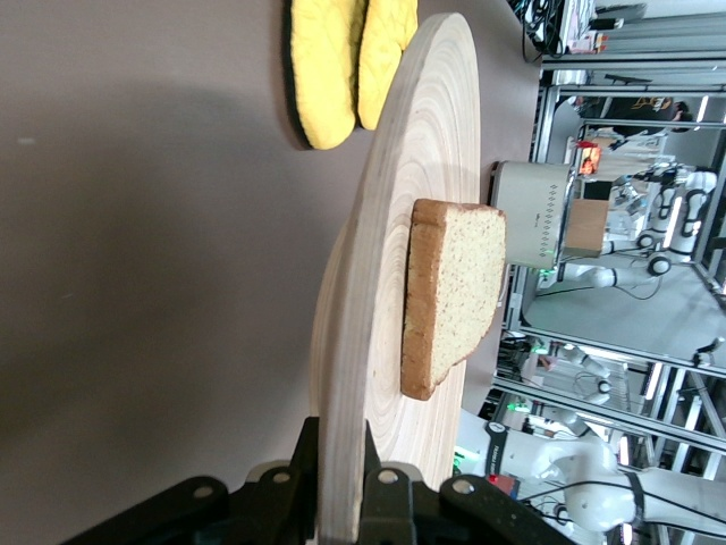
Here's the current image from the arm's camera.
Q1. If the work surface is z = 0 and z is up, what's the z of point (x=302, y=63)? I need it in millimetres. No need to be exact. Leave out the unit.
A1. 16

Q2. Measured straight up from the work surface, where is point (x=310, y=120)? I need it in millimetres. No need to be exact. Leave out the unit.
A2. 15

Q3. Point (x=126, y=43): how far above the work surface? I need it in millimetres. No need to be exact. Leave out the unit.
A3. 0

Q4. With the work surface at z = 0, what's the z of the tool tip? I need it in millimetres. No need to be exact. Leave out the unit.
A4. 160

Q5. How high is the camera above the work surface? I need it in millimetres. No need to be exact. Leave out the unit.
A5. 228

